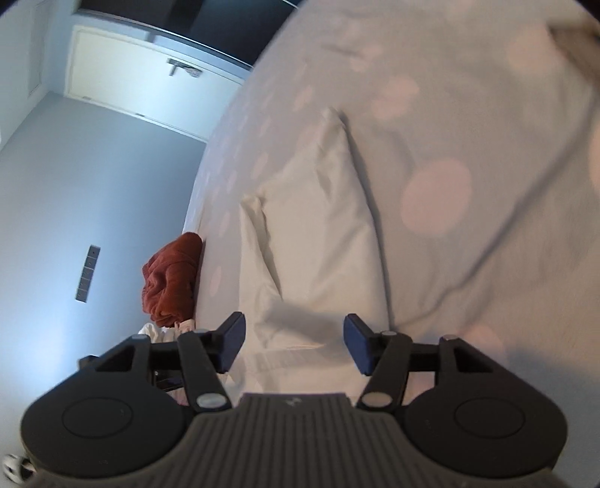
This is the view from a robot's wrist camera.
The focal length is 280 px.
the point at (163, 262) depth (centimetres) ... 68.0
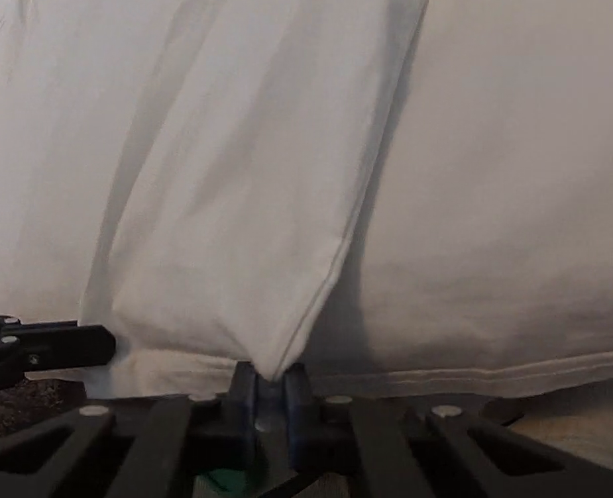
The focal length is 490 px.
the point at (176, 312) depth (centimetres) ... 17.2
